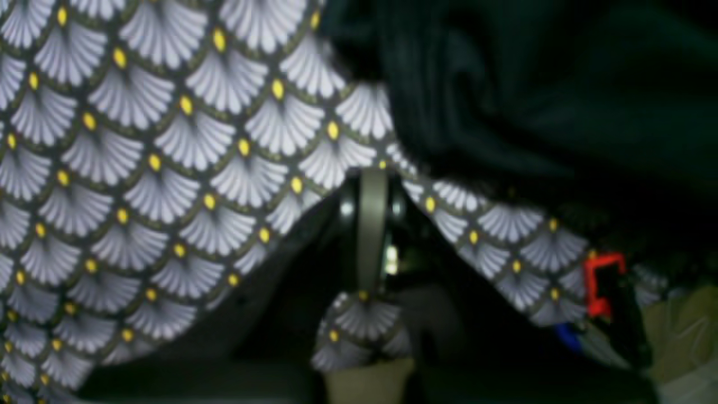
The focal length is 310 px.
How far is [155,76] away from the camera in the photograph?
11.6 cm

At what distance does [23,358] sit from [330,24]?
0.22m

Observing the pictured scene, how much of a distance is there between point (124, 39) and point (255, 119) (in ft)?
0.18

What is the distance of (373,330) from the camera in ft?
0.50

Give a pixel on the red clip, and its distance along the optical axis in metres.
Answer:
(603,283), 0.150 metres

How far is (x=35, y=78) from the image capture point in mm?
114

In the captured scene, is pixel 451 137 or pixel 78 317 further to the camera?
pixel 78 317

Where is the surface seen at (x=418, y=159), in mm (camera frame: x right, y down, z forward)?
(23, -20, 131)

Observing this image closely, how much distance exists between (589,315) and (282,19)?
0.654 ft

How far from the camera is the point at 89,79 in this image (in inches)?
4.52

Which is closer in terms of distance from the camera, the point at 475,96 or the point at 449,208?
the point at 475,96

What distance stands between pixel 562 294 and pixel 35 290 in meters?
0.25

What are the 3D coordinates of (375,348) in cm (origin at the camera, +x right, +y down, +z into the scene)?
(0.5, 7.3, 15.5)

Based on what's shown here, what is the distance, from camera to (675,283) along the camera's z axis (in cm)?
15.1

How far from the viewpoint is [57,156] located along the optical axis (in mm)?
122

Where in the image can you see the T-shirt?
(532,85)

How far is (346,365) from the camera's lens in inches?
6.17

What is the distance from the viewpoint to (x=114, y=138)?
0.398ft
